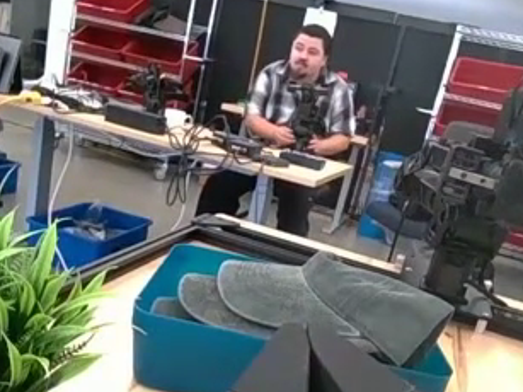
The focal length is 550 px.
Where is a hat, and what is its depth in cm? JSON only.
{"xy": [329, 294], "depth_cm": 46.7}
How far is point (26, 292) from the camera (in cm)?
26.3
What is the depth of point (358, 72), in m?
3.796
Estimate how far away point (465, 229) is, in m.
0.690
